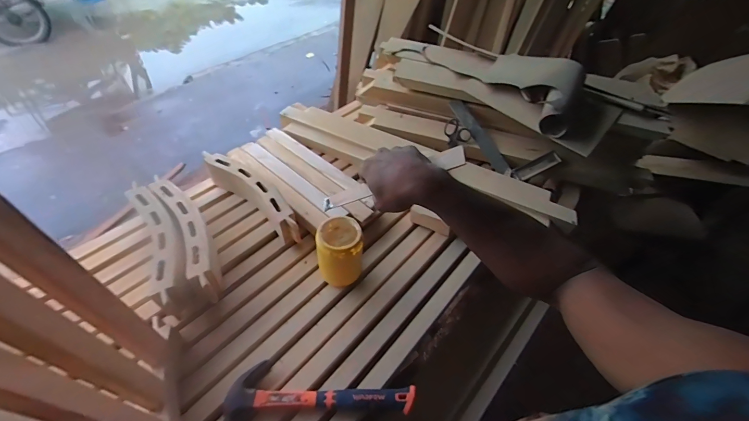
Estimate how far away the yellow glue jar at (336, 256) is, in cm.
70.6
